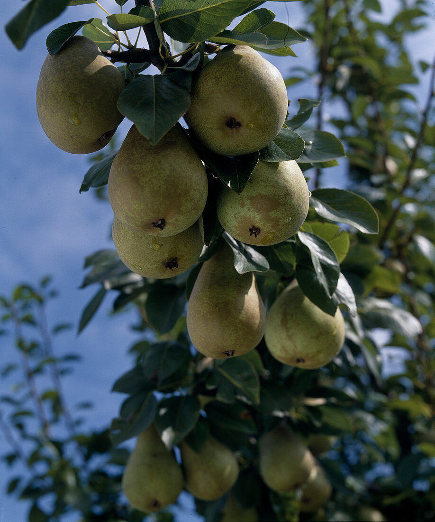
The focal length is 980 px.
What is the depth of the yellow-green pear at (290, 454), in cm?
109.1
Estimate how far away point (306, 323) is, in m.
0.873
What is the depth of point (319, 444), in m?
1.326
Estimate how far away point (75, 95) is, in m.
0.737
